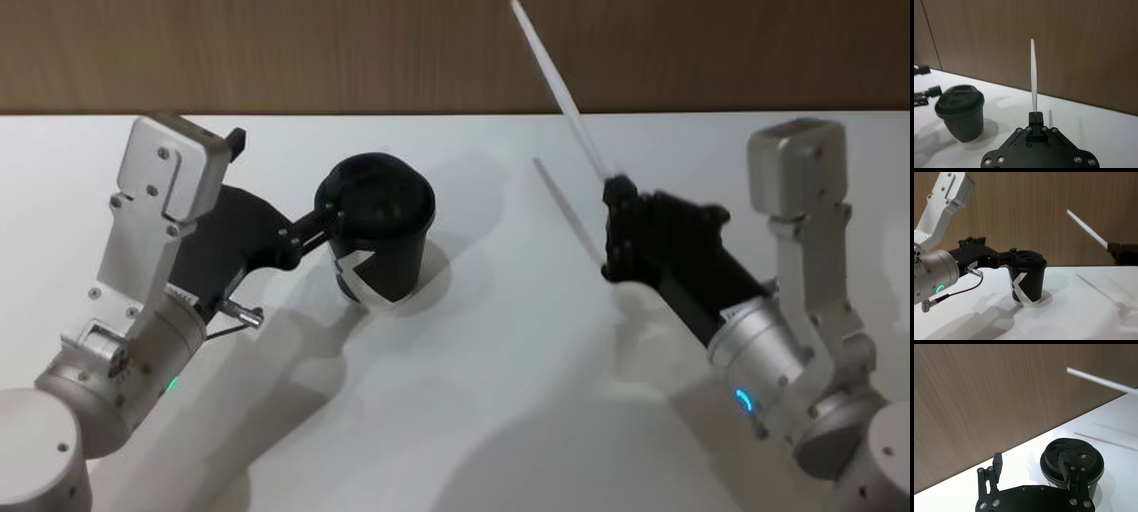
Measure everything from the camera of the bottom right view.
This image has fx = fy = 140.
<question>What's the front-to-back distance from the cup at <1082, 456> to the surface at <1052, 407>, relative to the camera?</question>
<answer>That's about 10.0 inches.</answer>
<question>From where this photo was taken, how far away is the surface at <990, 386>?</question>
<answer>About 13.3 inches from the camera.</answer>
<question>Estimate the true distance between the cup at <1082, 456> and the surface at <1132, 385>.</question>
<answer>Around 23.6 inches, point to point.</answer>
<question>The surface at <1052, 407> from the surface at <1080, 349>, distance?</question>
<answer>About 7.5 inches apart.</answer>
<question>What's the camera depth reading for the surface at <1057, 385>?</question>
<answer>16.6 inches.</answer>
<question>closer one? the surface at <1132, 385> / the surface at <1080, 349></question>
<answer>The surface at <1080, 349> is closer to the camera.</answer>
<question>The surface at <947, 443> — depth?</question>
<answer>I'd say 13.5 inches.</answer>
